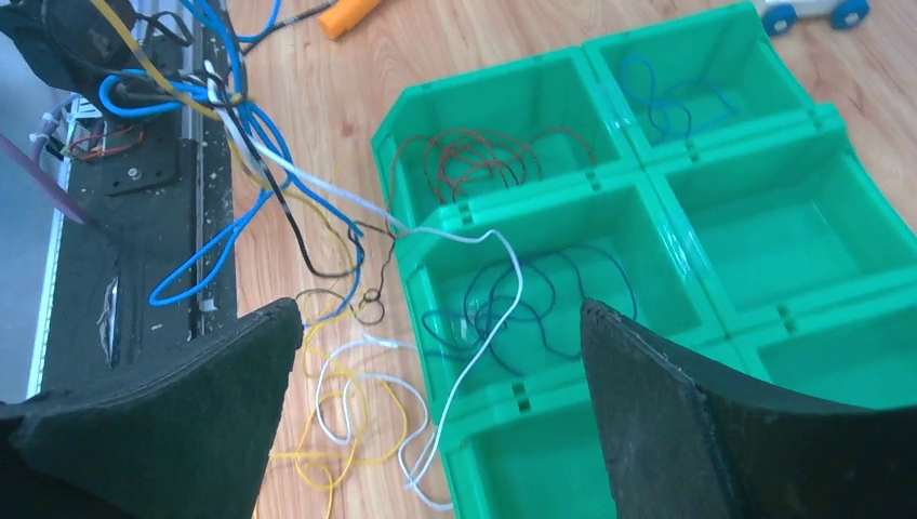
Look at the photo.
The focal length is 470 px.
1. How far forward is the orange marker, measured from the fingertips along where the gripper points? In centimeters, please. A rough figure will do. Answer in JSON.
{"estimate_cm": 41}
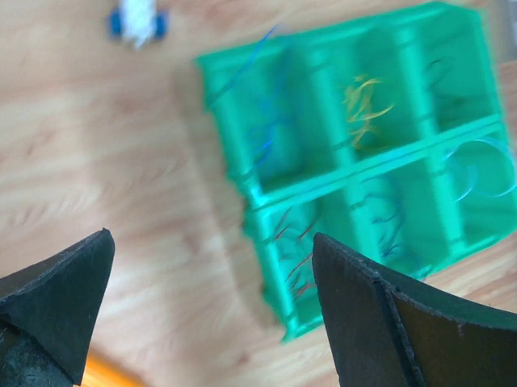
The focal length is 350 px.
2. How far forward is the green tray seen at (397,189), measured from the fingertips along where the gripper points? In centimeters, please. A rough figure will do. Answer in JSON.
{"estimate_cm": 23}
